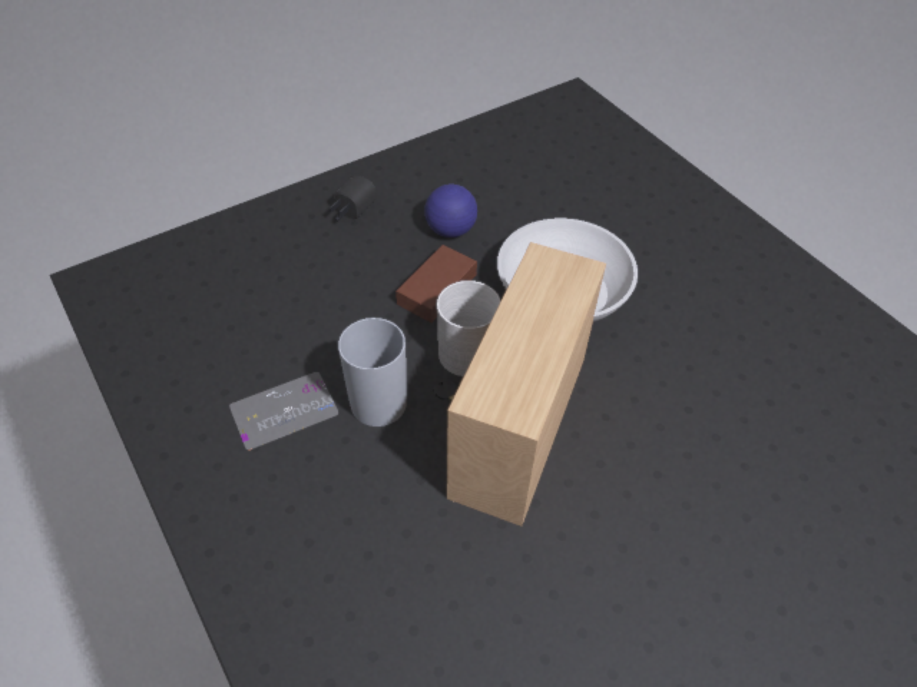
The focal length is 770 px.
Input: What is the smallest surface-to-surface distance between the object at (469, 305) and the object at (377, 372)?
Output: 44 mm.
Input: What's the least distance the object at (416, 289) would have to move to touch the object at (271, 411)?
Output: 111 mm.
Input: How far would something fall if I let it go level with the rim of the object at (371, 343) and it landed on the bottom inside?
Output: 81 mm.
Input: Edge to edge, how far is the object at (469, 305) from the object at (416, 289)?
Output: 23 mm.
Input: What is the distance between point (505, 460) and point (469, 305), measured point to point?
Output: 206 mm.
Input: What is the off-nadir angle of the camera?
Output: 39 deg.
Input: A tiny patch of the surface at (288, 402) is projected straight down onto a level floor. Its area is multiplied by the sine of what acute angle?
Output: 90 deg.
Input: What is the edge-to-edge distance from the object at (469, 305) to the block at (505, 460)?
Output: 12 mm.
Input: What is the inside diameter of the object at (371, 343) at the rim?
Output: 52 mm.
